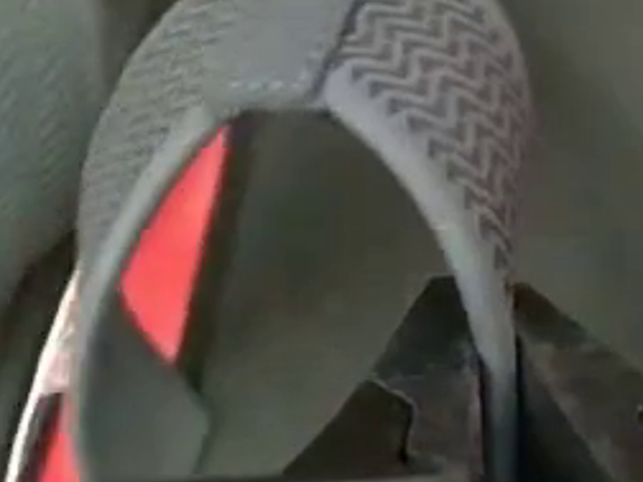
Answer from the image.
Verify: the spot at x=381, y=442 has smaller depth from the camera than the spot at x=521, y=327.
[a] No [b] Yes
b
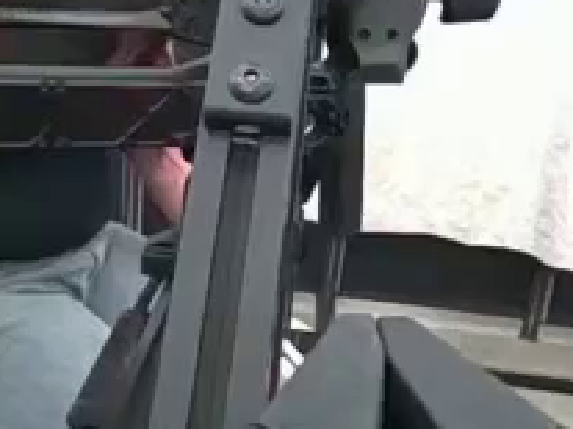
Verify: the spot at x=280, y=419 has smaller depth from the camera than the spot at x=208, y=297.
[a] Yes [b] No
a
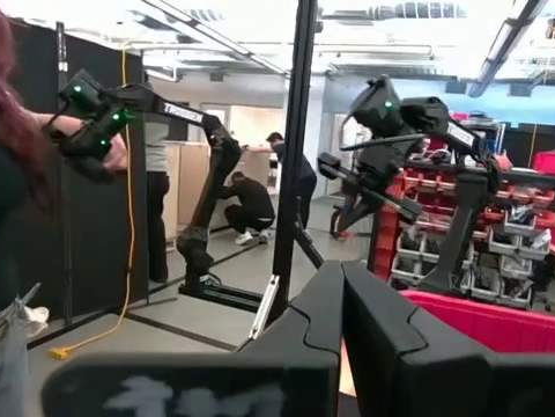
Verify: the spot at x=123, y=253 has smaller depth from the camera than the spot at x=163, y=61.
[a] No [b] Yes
b
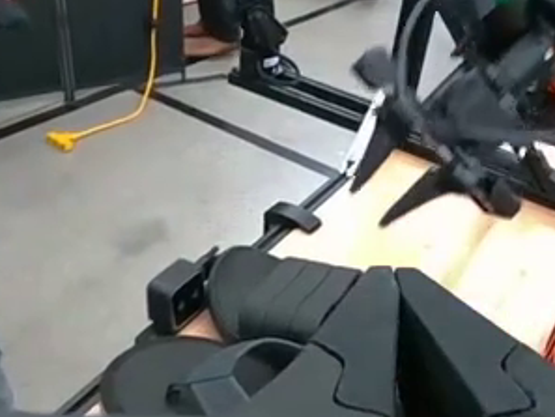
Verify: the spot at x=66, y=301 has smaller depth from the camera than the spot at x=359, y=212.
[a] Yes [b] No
b
